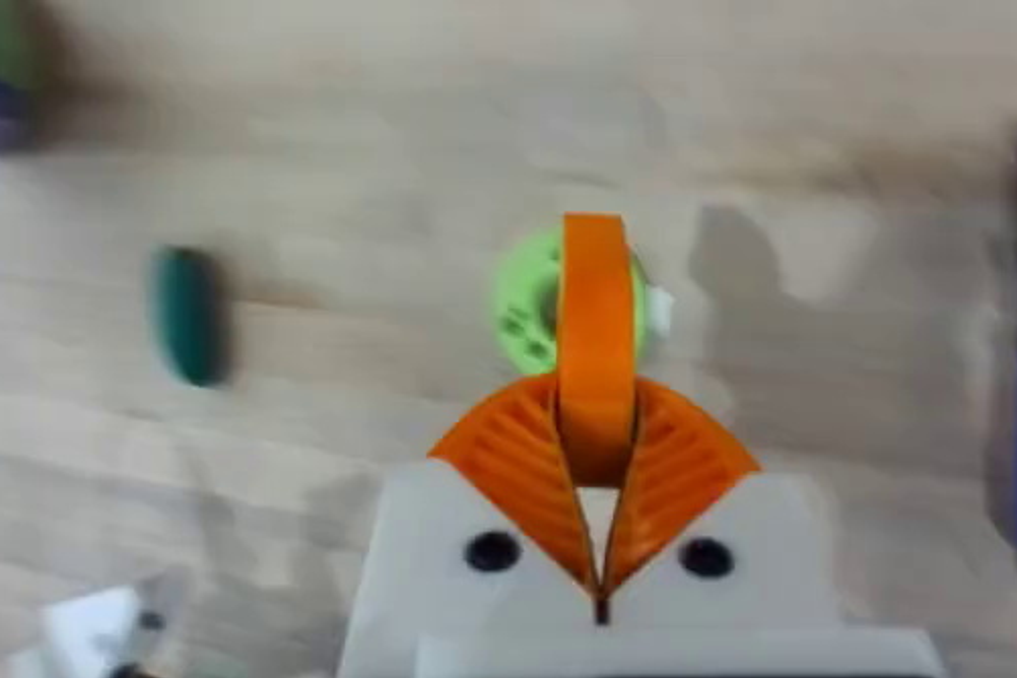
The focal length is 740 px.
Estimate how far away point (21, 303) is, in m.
0.543
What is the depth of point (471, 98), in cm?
43.0
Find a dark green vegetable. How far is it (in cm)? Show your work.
Pixel: (191, 323)
Endpoints: (186, 249), (196, 384)
Size in pixels = √((196 - 186)² + (384 - 249)²) = 135 px
Physical size ≈ 8.8 cm
Distance from the camera = focal length × physical size / size in pixels = 740 × 8.8 / 135 = 48.2 cm
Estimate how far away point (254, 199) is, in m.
0.478
